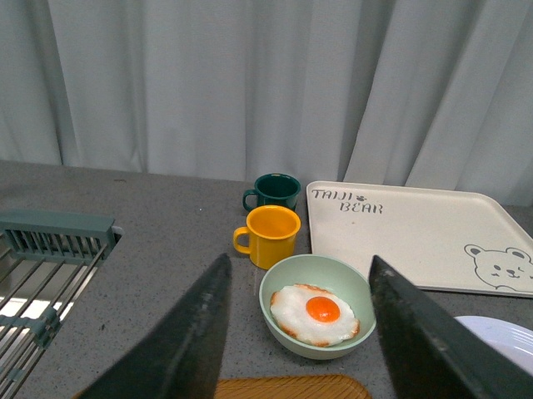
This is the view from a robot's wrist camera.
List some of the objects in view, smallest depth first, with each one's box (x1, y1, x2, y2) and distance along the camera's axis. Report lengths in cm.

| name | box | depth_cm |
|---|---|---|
| white plate | [455, 316, 533, 376] | 37.7 |
| fried egg | [271, 284, 360, 347] | 38.6 |
| green bowl | [259, 254, 376, 360] | 41.8 |
| yellow mug | [233, 205, 301, 269] | 50.4 |
| metal dish rack | [0, 209, 120, 398] | 56.2 |
| cream tray | [306, 181, 533, 297] | 56.5 |
| dark green mug | [242, 174, 301, 211] | 58.3 |

